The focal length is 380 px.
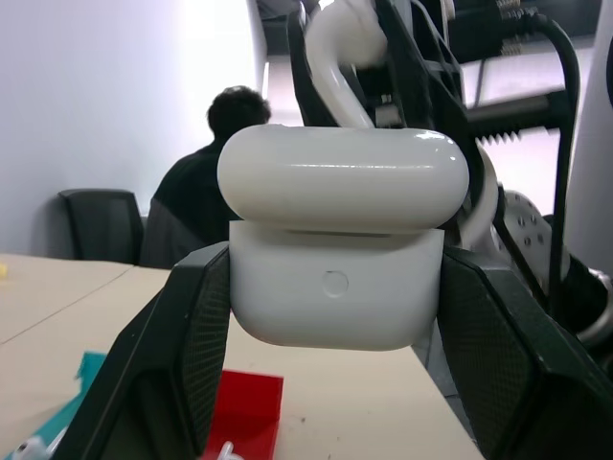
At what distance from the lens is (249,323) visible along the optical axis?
9.0 centimetres

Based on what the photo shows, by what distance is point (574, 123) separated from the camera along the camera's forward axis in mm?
144

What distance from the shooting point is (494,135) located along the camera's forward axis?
0.141 meters

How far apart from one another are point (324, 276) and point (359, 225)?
14mm

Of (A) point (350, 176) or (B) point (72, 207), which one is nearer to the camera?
(A) point (350, 176)

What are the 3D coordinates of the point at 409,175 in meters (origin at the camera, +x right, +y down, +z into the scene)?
(0.020, -0.011, 0.075)

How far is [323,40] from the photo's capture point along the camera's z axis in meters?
0.104

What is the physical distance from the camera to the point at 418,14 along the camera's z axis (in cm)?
15.0

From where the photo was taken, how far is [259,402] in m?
0.270

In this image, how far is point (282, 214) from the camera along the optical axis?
79mm

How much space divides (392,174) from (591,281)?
0.254 meters

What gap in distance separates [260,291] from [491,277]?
0.049m

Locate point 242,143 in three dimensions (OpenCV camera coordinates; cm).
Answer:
(-1.3, -1.9, 8.0)

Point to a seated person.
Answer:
(207, 182)

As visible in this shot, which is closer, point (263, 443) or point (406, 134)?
point (406, 134)

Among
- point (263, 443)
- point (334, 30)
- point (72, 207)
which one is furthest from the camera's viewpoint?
point (72, 207)

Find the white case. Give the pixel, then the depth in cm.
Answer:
[338,254], 8.5 cm

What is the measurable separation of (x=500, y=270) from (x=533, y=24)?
0.121 meters

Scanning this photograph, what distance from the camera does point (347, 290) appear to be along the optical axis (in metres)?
0.085
